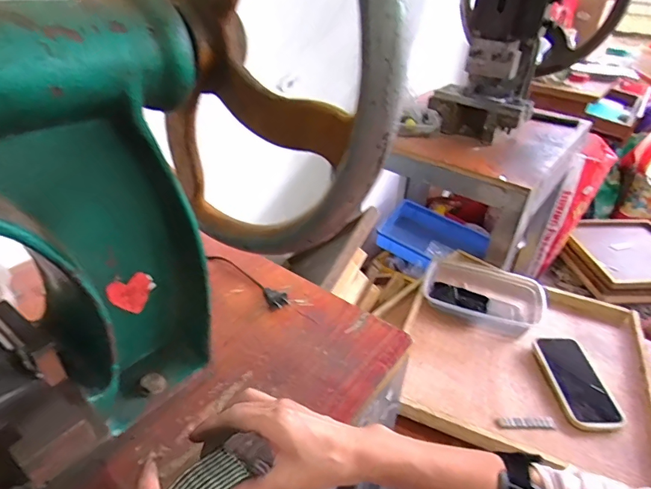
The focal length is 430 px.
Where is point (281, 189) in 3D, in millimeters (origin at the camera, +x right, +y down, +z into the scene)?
(-103, -129, 1015)

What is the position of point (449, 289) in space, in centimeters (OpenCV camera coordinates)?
(24.3, 8.9, 84.5)

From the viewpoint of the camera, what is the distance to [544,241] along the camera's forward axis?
149.4 cm

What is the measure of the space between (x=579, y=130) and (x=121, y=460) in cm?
131.6

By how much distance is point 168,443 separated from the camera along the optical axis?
398mm

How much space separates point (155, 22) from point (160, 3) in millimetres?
20

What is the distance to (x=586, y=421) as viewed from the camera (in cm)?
64.3

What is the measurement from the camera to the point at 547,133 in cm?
114.0

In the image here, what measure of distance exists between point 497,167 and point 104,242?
2.656 ft

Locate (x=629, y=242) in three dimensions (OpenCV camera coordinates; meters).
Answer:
(1.160, -0.006, 1.643)

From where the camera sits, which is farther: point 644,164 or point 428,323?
point 644,164

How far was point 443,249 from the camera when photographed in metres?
1.424

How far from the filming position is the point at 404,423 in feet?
2.163

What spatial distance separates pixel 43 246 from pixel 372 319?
372mm

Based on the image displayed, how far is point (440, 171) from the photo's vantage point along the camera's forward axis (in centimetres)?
95.2

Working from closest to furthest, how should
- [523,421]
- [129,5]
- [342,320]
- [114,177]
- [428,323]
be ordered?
[129,5]
[114,177]
[342,320]
[523,421]
[428,323]

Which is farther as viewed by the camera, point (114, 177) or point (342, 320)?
point (342, 320)

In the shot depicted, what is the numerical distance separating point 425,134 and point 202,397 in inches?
34.12

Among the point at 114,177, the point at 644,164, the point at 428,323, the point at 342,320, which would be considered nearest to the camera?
the point at 114,177

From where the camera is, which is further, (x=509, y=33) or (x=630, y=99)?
(x=630, y=99)

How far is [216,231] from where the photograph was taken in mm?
461

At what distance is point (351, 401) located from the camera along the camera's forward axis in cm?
45.0

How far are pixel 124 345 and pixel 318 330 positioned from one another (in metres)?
0.217
